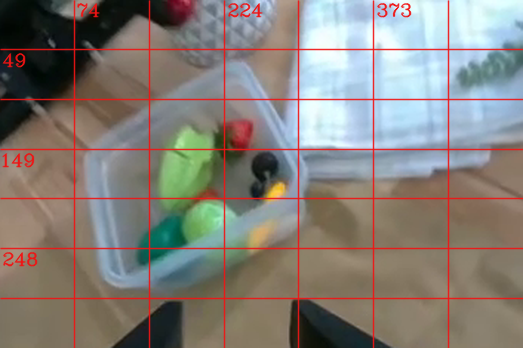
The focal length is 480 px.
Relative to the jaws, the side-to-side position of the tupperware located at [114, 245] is 7.8 centimetres to the left.
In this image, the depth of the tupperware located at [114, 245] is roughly 38.9 centimetres.
